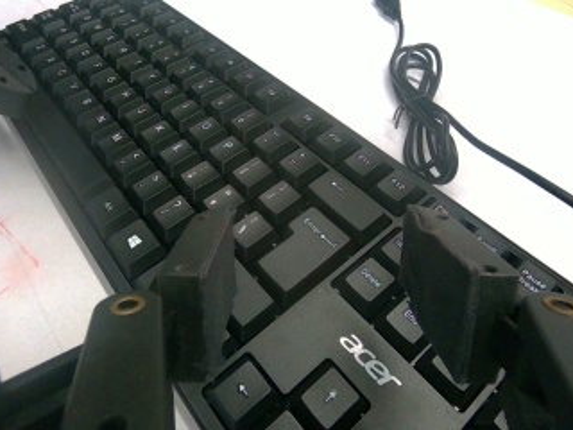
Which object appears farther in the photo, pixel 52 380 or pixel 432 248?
pixel 432 248

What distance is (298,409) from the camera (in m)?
0.118

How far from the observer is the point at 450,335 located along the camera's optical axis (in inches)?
3.05

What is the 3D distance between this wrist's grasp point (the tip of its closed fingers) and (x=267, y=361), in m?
0.046

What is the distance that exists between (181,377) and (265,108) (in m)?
0.152

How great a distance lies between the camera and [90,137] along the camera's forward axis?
19.3cm

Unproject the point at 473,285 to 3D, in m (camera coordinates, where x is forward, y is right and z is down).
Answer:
(0.070, 0.034, 0.013)

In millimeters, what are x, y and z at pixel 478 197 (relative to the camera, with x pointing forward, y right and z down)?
(188, 93, -8)

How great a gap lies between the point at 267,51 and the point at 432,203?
0.171m

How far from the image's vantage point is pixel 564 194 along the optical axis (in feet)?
0.428

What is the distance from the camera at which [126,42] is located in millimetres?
247

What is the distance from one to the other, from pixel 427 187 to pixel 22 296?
17.7cm

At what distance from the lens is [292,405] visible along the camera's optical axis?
0.119 m

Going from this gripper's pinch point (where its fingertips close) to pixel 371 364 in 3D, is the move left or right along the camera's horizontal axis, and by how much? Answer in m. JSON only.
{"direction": "right", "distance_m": 0.019}

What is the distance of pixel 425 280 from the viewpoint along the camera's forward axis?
3.47 inches

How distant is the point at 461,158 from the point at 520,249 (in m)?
0.072

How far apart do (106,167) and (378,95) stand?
16.0 centimetres

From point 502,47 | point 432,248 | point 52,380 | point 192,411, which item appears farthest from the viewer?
point 502,47

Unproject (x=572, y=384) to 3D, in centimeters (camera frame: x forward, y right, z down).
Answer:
(5.1, 3.7, 2.2)

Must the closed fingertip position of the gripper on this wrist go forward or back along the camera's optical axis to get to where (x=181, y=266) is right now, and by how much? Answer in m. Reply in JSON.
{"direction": "back", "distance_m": 0.039}

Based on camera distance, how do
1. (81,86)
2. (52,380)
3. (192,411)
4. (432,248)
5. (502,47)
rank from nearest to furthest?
(52,380)
(432,248)
(192,411)
(81,86)
(502,47)

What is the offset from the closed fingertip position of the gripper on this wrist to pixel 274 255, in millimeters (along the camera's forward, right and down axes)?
(34, -12, 9)

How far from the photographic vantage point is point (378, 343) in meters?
0.130

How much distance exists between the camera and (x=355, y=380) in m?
0.123

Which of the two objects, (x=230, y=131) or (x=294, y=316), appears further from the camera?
(x=230, y=131)

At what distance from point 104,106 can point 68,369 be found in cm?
18.4

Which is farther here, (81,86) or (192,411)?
(81,86)
